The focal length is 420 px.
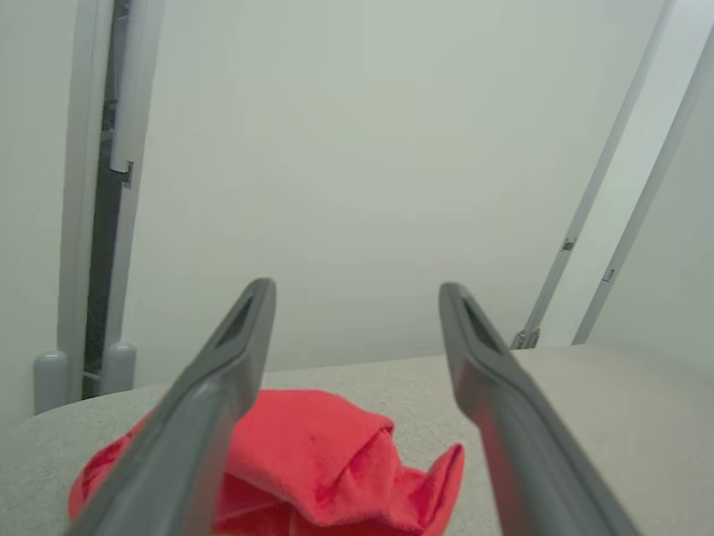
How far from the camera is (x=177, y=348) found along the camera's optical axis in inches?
25.30

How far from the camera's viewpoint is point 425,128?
2.378ft

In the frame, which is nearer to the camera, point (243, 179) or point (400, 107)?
point (243, 179)

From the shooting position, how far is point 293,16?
20.95 inches

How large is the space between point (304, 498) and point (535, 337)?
3.994 feet

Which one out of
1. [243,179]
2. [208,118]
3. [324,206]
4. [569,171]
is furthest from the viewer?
[569,171]

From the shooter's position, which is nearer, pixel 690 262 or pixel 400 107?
pixel 400 107

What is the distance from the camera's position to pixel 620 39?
36.12 inches

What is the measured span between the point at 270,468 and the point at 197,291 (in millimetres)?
506

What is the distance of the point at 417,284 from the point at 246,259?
1.285 ft

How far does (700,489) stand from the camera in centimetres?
38.6

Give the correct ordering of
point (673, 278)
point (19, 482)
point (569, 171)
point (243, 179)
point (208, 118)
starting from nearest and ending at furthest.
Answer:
1. point (19, 482)
2. point (208, 118)
3. point (243, 179)
4. point (673, 278)
5. point (569, 171)

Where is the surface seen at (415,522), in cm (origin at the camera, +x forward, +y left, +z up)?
(16.1, -2.3, -10.0)

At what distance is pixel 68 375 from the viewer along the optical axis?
56.6 centimetres

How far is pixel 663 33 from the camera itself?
36.24 inches

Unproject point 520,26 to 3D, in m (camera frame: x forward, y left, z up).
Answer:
(0.744, -0.294, 0.436)

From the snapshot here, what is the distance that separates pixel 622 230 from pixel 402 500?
109.9 cm

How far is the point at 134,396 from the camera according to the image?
354mm

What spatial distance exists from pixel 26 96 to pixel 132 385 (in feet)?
1.34

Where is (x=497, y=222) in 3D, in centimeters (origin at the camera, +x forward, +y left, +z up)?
(95.4, -32.1, 10.4)

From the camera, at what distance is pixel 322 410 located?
199mm

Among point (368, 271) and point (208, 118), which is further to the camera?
point (368, 271)

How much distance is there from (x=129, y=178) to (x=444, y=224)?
57.6 cm
